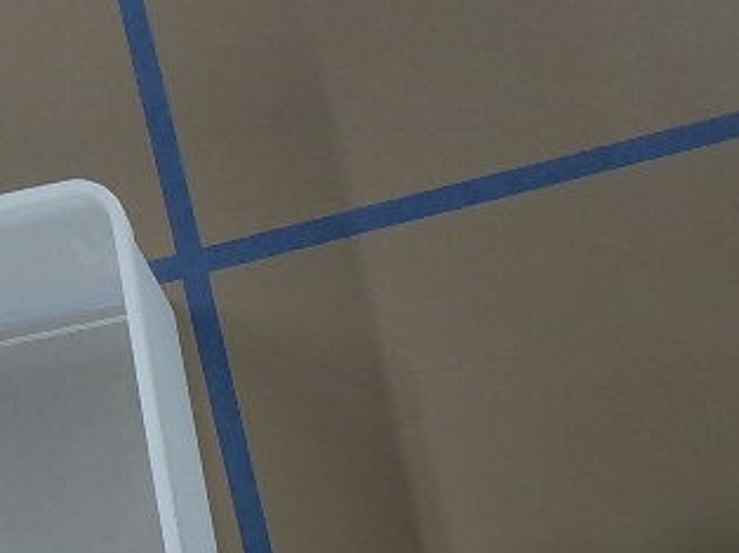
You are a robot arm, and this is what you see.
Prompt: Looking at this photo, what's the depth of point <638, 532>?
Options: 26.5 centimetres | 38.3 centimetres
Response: 38.3 centimetres

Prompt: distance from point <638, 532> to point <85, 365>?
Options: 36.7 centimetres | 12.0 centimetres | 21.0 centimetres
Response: 21.0 centimetres

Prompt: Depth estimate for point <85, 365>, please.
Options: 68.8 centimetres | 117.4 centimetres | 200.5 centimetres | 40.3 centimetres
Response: 40.3 centimetres

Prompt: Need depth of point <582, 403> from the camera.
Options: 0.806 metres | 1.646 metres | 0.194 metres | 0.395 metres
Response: 0.395 metres

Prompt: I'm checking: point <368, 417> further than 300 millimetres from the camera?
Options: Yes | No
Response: Yes

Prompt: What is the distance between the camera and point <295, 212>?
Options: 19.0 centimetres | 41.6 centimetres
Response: 41.6 centimetres

